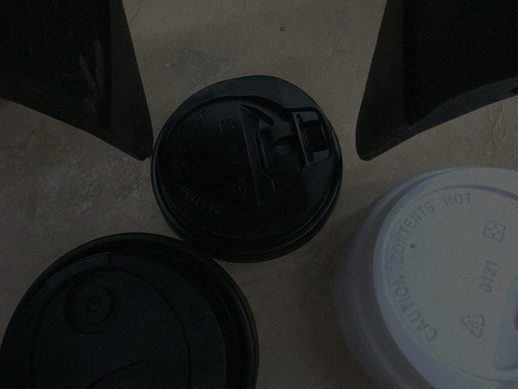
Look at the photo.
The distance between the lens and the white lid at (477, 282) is 0.108 m.
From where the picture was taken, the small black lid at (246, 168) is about 0.152 m away.
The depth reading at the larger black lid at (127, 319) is 0.111 m.
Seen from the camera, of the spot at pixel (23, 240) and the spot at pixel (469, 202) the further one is the spot at pixel (23, 240).
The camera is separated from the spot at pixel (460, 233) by 0.115 m.
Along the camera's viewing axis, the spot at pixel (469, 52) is 0.073 m out.
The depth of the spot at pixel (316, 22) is 0.198 m.
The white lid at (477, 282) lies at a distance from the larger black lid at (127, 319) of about 0.109 m.
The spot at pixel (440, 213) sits 0.118 m from the camera.
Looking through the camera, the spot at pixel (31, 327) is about 0.111 m away.
